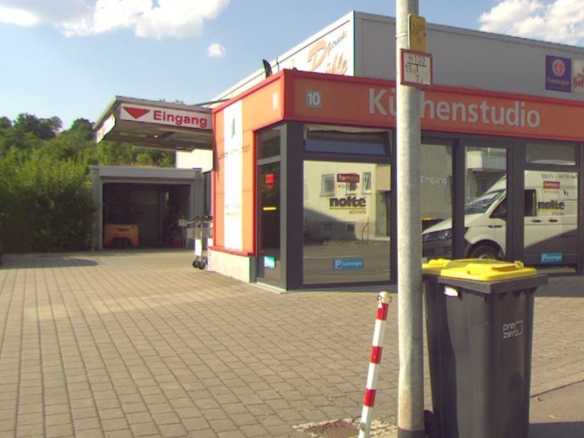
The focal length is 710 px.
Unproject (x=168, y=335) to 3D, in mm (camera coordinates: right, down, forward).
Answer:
(-1226, 1135, 7492)

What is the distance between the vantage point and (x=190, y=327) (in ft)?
25.7

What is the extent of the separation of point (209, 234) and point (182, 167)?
926 cm

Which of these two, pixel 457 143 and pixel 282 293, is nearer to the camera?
pixel 282 293

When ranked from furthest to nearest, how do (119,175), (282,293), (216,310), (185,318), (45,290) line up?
(119,175) → (45,290) → (282,293) → (216,310) → (185,318)

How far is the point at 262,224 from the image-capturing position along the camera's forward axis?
1200cm

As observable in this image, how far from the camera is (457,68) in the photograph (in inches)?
516

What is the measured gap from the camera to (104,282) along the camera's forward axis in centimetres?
1239

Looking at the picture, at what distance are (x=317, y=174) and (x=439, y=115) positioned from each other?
32273 millimetres

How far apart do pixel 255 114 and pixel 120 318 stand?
4617mm

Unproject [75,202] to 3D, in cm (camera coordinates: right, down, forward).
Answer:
(-625, -47, 2207)

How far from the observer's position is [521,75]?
44.6 feet

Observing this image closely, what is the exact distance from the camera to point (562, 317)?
8.56 meters

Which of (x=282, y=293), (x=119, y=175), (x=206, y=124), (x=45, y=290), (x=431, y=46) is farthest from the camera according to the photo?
(x=119, y=175)

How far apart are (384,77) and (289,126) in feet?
9.62

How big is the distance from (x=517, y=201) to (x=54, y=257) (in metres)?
11.8

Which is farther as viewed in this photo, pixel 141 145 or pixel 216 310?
pixel 141 145

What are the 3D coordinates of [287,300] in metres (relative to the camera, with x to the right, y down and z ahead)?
(-0.04, 1.04, 9.48)

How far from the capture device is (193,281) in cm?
1223

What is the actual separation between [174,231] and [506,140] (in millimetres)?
16210

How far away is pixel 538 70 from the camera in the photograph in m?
13.7

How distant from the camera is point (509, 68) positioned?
13491mm

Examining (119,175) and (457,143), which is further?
(119,175)
